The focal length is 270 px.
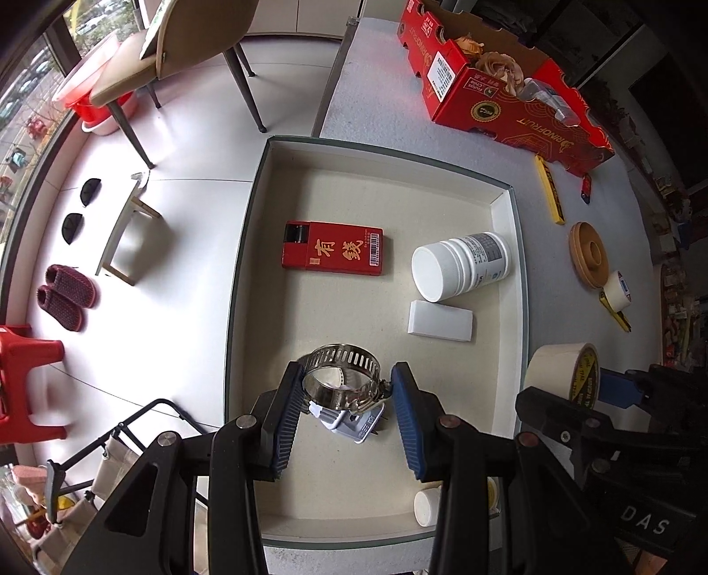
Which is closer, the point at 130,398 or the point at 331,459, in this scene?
the point at 331,459

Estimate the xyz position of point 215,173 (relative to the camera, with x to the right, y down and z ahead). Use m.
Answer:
(-0.429, -0.416, 0.737)

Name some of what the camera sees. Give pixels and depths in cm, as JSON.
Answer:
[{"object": "red card box", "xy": [333, 249], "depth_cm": 18.0}, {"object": "shallow tray", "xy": [252, 213], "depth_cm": 15.7}, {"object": "grey plug adapter", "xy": [354, 423], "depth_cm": 15.3}, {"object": "metal hose clamp", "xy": [341, 376], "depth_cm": 12.6}]

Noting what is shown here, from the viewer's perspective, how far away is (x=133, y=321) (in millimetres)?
630

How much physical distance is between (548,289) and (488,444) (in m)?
0.237

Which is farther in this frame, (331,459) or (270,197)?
(270,197)

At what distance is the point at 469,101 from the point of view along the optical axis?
7.67 inches

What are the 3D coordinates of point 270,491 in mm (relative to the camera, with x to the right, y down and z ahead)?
(-56, 138, 158)

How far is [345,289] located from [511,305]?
136 millimetres

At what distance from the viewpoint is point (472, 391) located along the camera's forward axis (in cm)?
19.3

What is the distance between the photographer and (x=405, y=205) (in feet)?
0.677

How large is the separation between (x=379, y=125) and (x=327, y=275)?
6.42 inches

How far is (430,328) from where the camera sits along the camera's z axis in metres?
0.183

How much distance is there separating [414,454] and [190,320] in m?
0.746

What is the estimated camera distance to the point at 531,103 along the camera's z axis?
17.4cm

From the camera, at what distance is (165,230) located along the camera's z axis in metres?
0.685

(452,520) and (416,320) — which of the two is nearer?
(452,520)

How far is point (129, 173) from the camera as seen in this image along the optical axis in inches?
26.82
